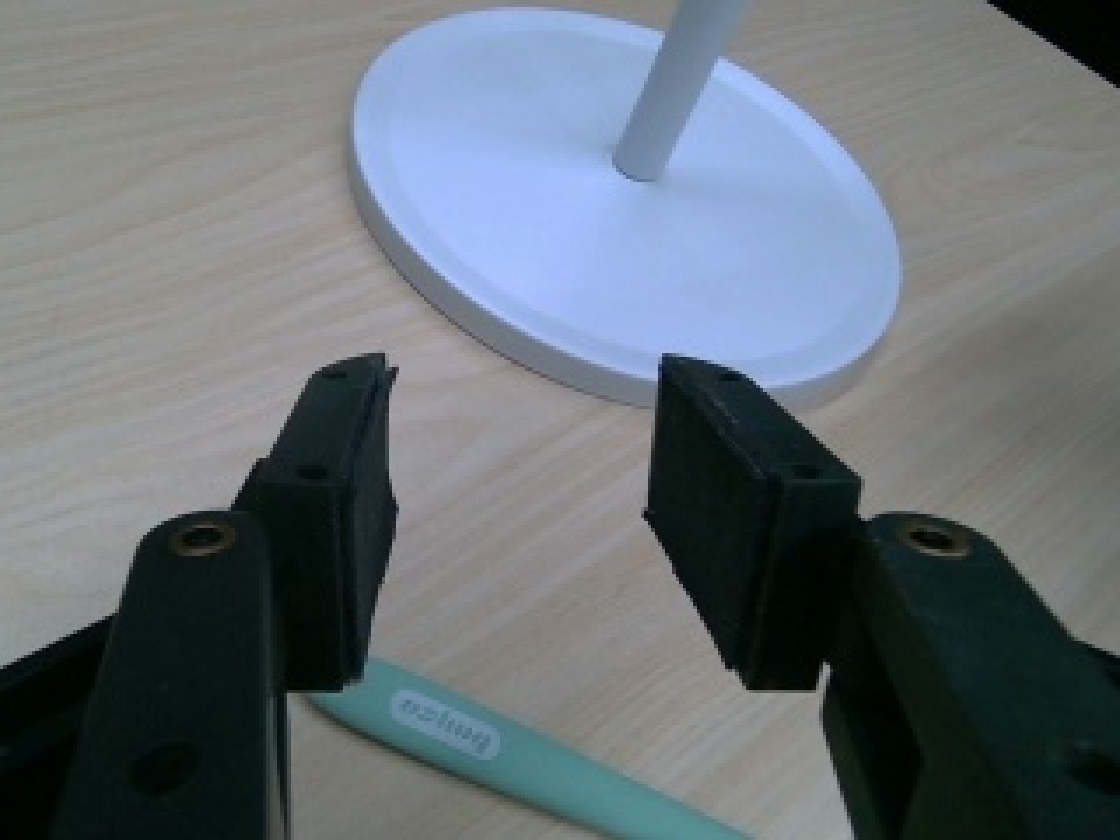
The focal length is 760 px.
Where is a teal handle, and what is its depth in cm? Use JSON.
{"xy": [397, 708], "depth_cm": 15.8}
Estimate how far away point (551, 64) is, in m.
0.309
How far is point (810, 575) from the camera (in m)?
0.082
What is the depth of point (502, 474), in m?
0.205
